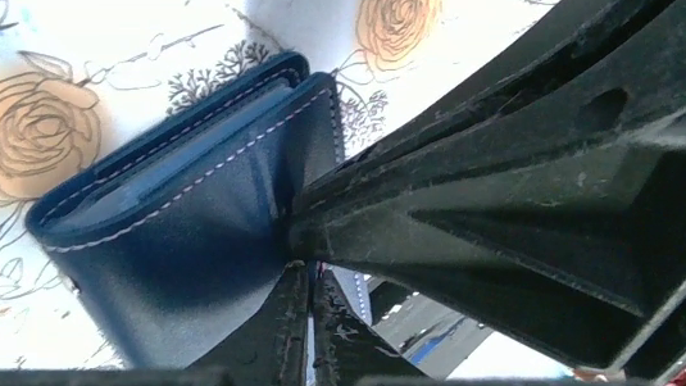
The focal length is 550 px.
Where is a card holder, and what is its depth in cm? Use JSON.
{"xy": [157, 230], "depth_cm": 11.2}
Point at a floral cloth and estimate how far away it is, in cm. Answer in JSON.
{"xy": [3, 27], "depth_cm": 9.1}
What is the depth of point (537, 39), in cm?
11.1
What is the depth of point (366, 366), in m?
0.082
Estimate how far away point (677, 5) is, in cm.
7.9
